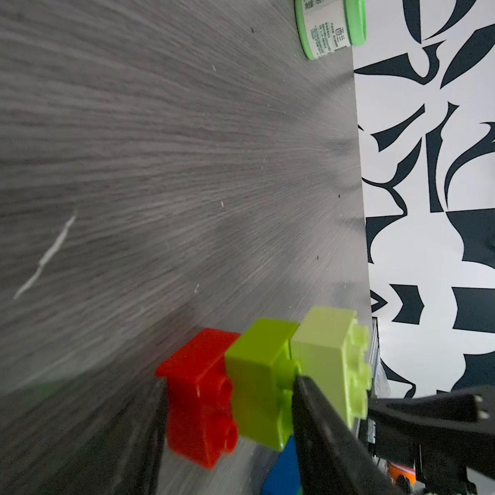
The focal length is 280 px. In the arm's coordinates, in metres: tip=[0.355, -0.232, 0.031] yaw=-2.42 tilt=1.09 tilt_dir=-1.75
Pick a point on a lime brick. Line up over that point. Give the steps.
Lime brick: pixel (261, 377)
Spot straight below the gripper: (219, 397)
Gap right in the image ≈ -0.001 m
Gap up in the image ≈ 0.010 m
Image right, in the arm's axes = (cos(yaw), sin(yaw)) = (cos(-2.42), sin(-2.42)) = (-0.751, -0.661)
Image up, in the arm's axes = (-sin(yaw), cos(yaw)) = (0.661, -0.751)
Move = gap right · image right + gap up · image up = -0.001 · (-0.751, -0.661) + 0.010 · (0.661, -0.751) = (0.007, -0.007) m
Target = tip + move = (0.355, -0.232) + (0.007, -0.007) = (0.362, -0.239) m
Distance to move = √(0.007² + (-0.007)²) = 0.010 m
Lined up to begin with (within 0.02 m)? 0.010 < 0.02, so yes
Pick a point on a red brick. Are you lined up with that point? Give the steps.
Red brick: pixel (197, 399)
Spot straight below the gripper: (219, 397)
Gap right in the image ≈ -0.013 m
Gap up in the image ≈ 0.005 m
Image right, in the arm's axes = (cos(yaw), sin(yaw)) = (cos(-2.42), sin(-2.42)) = (-0.751, -0.661)
Image up, in the arm's axes = (-sin(yaw), cos(yaw)) = (0.661, -0.751)
Move = gap right · image right + gap up · image up = -0.013 · (-0.751, -0.661) + 0.005 · (0.661, -0.751) = (0.013, 0.005) m
Target = tip + move = (0.355, -0.232) + (0.013, 0.005) = (0.368, -0.227) m
Distance to move = √(0.013² + 0.005²) = 0.014 m
Lined up (within 0.02 m)? 0.014 < 0.02, so yes
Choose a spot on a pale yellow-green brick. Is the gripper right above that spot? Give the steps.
Pale yellow-green brick: pixel (329, 355)
Spot straight below the gripper: (219, 397)
Gap right in the image ≈ 0.012 m
Gap up in the image ≈ 0.016 m
Image right, in the arm's axes = (cos(yaw), sin(yaw)) = (cos(-2.42), sin(-2.42)) = (-0.751, -0.661)
Image up, in the arm's axes = (-sin(yaw), cos(yaw)) = (0.661, -0.751)
Move = gap right · image right + gap up · image up = 0.012 · (-0.751, -0.661) + 0.016 · (0.661, -0.751) = (0.002, -0.020) m
Target = tip + move = (0.355, -0.232) + (0.002, -0.020) = (0.357, -0.252) m
Distance to move = √(0.002² + (-0.020)²) = 0.02010 m
Lined up (within 0.02 m)? 0.02010 ≥ 0.02, so no
